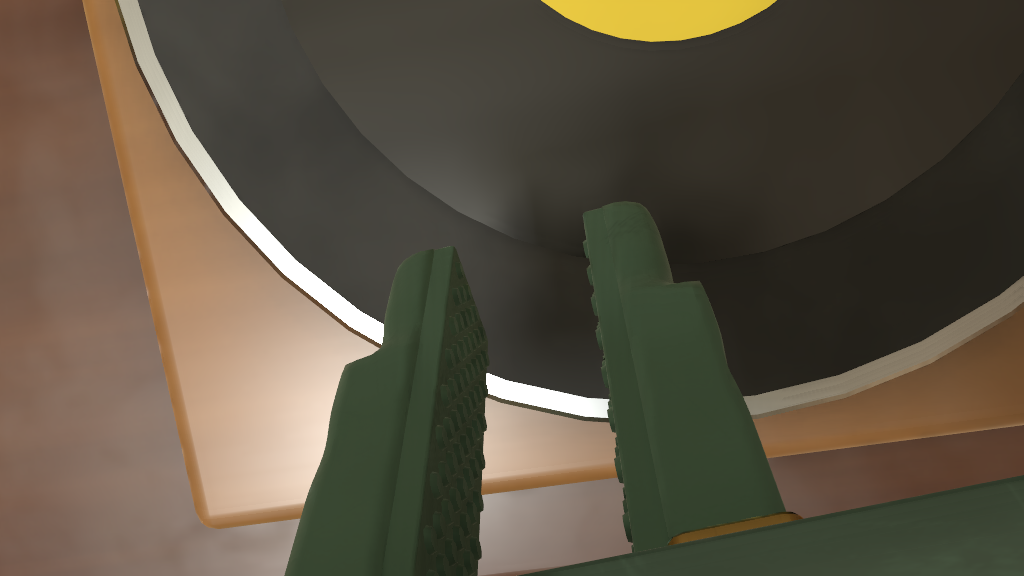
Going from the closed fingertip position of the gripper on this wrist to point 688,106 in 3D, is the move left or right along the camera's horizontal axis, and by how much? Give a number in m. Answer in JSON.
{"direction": "right", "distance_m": 0.034}

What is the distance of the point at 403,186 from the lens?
0.204 m

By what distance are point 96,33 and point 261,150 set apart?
0.054m

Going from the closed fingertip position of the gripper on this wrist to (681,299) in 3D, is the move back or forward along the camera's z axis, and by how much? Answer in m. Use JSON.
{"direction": "back", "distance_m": 0.038}

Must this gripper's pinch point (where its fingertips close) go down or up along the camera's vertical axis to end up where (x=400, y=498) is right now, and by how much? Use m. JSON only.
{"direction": "down", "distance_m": 0.024}

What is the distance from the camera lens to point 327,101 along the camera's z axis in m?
0.203

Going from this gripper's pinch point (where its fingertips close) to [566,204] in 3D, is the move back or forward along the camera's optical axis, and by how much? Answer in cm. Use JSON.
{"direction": "forward", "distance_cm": 4.7}

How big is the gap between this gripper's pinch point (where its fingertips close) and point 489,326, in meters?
0.056

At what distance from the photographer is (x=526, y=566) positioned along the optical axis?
0.291 metres

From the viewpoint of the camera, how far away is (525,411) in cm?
22.1

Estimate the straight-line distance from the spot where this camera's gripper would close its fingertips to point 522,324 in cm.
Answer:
5.4

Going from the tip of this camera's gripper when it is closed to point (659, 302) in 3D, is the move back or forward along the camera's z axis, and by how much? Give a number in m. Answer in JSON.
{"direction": "back", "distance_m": 0.037}

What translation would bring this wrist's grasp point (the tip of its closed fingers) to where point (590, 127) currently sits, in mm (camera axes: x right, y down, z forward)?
(13, -33, 44)

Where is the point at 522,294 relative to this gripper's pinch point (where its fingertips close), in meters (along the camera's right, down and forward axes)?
(-0.001, 0.003, 0.052)

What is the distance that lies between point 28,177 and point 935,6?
0.261 m

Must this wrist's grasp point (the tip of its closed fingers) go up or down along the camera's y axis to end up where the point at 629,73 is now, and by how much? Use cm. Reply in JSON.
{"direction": "up", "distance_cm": 4.4}

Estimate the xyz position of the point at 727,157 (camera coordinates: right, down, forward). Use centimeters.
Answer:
(4.6, -2.8, 19.5)

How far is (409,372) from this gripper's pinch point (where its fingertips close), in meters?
0.041

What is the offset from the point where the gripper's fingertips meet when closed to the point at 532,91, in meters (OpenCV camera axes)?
(0.001, -0.041, 0.044)

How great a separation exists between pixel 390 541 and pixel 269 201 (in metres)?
0.130
